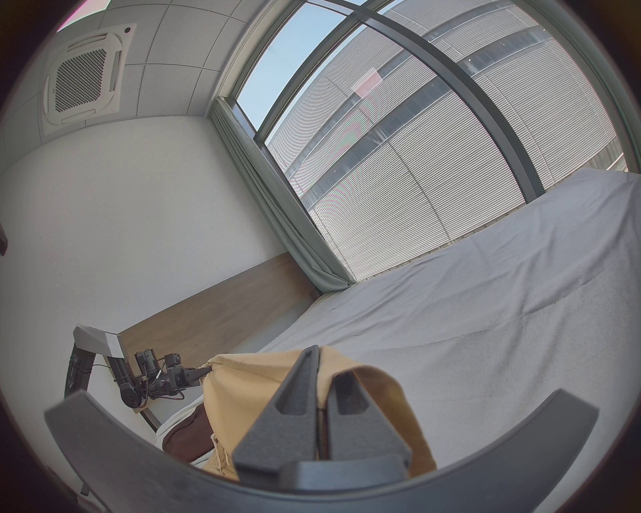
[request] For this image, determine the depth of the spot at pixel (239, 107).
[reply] approximately 1514 millimetres
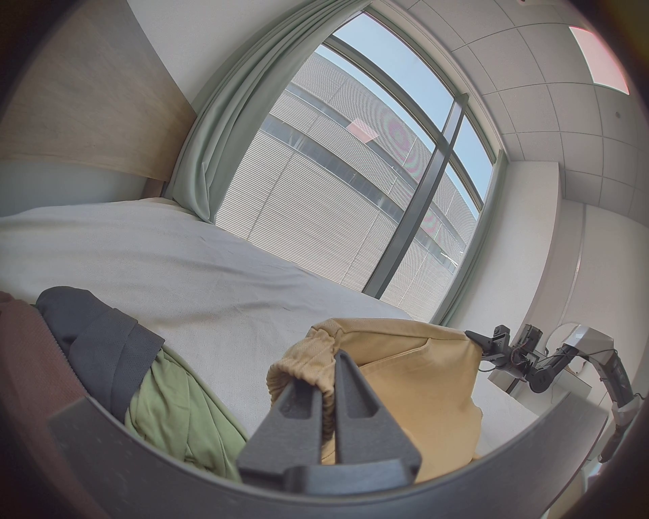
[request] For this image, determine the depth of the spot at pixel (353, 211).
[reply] approximately 1243 millimetres
